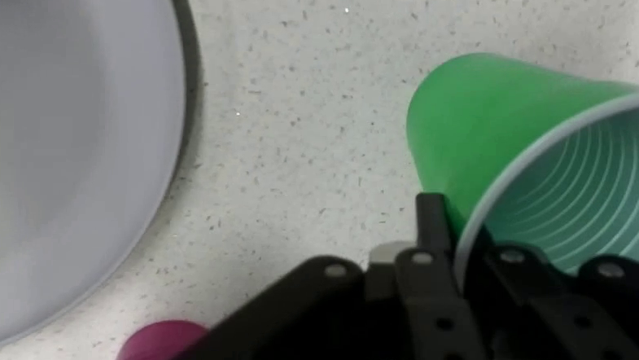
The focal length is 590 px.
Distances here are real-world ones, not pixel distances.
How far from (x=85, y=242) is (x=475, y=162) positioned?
7.88 inches

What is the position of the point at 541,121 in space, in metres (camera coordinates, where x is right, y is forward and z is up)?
(0.052, 0.138, 0.014)

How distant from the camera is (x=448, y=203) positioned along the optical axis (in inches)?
6.19

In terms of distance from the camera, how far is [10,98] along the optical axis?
0.832ft

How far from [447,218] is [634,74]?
8.98 inches

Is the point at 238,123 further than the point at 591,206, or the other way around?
the point at 238,123

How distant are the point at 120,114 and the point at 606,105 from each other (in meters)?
0.203

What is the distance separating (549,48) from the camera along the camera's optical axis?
0.302 m

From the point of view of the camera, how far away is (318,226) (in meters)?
0.312

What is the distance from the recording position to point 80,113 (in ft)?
0.858

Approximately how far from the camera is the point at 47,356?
0.306 metres

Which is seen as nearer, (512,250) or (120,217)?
(512,250)

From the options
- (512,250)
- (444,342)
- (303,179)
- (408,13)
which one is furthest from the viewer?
(303,179)

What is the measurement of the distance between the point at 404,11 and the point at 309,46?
0.158ft

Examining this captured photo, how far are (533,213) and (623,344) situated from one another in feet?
0.436

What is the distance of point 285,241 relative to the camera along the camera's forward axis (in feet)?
1.021

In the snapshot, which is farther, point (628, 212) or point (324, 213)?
point (324, 213)

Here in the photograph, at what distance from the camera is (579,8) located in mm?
298

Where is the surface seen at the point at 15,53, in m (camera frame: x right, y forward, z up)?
(-0.125, 0.247, 0.052)

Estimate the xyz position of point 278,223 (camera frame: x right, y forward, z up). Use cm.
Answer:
(-2.1, 30.6, -2.2)

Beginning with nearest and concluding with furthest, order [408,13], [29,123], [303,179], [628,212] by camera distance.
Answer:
[628,212], [29,123], [408,13], [303,179]

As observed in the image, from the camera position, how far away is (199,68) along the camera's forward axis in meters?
0.269

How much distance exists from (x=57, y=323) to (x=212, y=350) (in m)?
0.237
